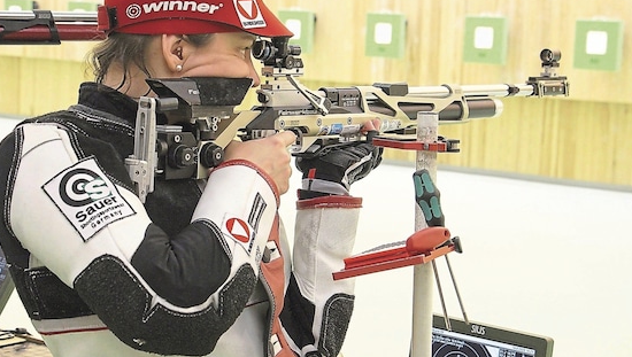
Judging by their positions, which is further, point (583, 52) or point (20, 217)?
point (583, 52)

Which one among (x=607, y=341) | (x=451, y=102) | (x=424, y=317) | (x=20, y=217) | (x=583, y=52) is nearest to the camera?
(x=20, y=217)

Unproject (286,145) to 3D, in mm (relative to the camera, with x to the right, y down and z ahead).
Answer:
(-31, -36, 1135)

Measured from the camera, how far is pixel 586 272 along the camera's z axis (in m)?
2.88

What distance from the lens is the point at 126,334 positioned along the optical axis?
96cm

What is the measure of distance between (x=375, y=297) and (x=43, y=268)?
181 centimetres

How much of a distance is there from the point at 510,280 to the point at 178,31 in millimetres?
1932

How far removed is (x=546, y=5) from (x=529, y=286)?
142 centimetres

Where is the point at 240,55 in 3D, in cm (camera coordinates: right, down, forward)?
(-8, -13, 112)

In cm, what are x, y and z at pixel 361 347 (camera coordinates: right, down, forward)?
(10, 38, 241)

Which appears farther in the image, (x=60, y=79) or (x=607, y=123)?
(x=60, y=79)

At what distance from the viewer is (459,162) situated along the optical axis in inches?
166

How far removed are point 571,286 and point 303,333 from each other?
169 cm

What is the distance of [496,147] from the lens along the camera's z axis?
4103mm

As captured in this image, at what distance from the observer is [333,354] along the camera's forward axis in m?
1.25

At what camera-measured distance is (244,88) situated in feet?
3.67

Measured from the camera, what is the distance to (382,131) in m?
1.55

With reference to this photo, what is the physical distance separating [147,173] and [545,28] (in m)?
3.06

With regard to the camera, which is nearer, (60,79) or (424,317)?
(424,317)

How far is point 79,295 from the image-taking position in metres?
0.98

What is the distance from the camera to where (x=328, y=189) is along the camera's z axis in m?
1.30

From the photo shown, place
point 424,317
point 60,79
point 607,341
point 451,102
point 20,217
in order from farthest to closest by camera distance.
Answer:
point 60,79
point 607,341
point 451,102
point 424,317
point 20,217

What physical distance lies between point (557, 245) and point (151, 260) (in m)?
2.33
